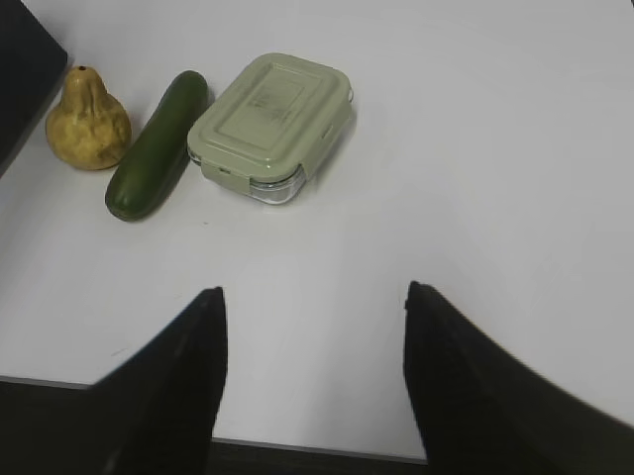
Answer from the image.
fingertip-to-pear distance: 37 centimeters.
